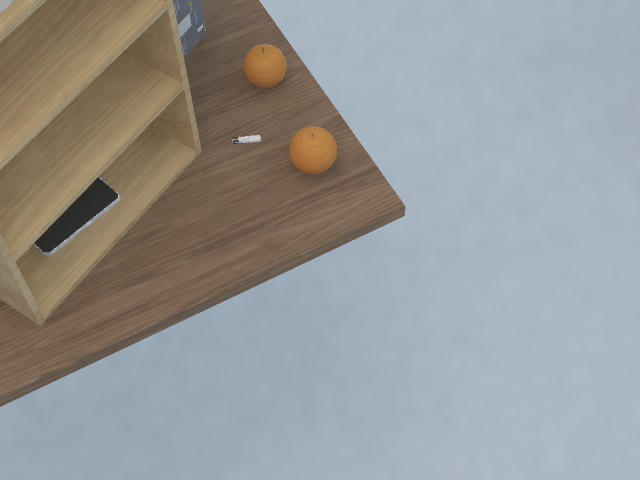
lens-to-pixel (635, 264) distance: 259 cm.
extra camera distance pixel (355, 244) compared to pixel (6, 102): 136 cm.
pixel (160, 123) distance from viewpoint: 163 cm.
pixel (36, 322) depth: 148 cm.
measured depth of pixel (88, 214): 156 cm.
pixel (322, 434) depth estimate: 237 cm.
